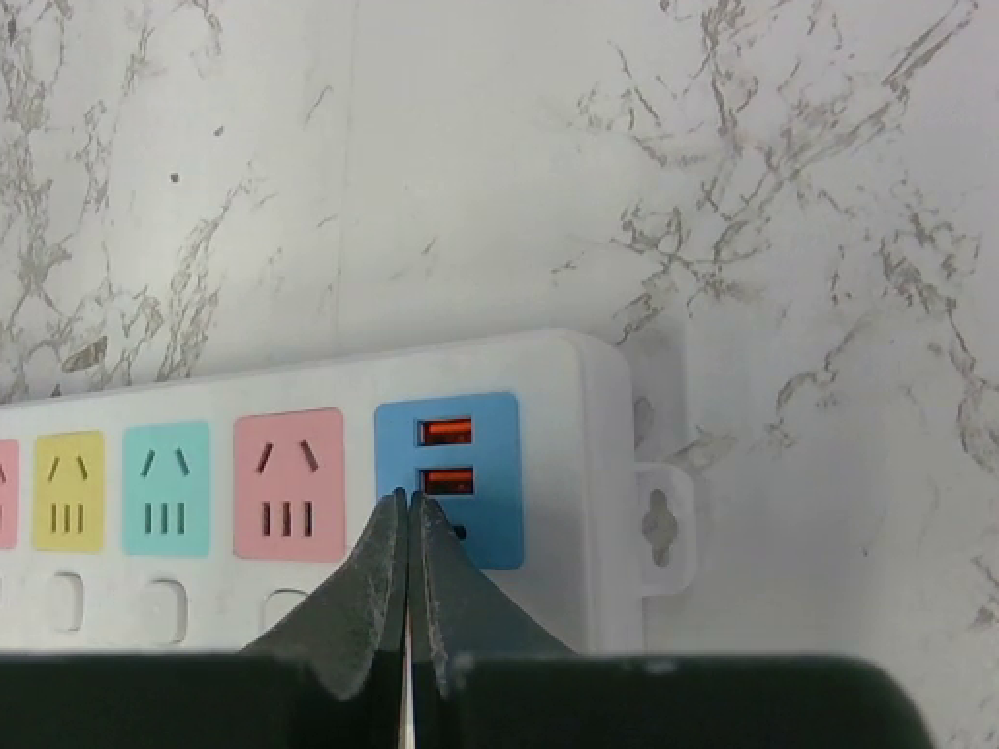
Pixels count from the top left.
Question: For a narrow frame that holds only half the photo, right or left, which half should go in so the pink outlet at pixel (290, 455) is excluded? Answer in JSON.
Answer: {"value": "right"}

Question: Where should a text box go to avoid covering the pink outlet, right or left? Answer in JSON.
Answer: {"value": "right"}

Question: If I poke the power strip on its right side, will it slide toward the centre of the photo? Answer in JSON.
Answer: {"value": "no"}

Question: If the image were mirrored left to right before planning, on which side, right or left, would the power strip appear? Answer in JSON.
Answer: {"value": "right"}

